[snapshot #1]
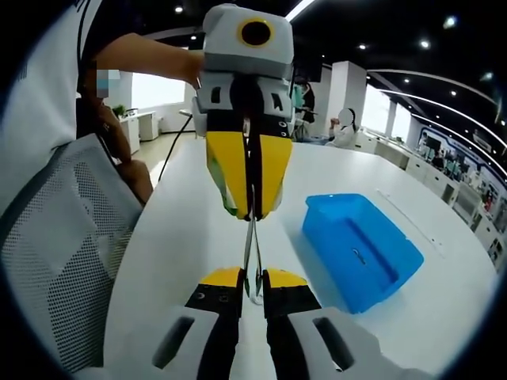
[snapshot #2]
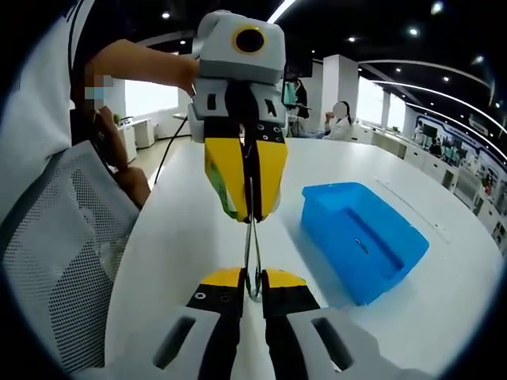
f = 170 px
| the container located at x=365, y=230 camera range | 21.8 cm |
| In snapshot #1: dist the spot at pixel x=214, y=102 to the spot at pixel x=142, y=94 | 487.3 cm |
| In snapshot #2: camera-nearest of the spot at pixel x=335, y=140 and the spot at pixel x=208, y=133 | the spot at pixel x=208, y=133 |
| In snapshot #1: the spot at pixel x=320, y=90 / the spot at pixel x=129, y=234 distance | 488.0 cm |
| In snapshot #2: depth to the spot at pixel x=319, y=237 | 19.4 cm |
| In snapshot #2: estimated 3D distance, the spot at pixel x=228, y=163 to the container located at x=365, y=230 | 23.7 cm |
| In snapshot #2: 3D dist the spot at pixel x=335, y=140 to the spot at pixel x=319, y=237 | 205.6 cm |
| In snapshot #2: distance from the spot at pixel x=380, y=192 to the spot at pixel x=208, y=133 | 41.8 cm |
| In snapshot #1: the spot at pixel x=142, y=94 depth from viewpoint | 307.9 cm |
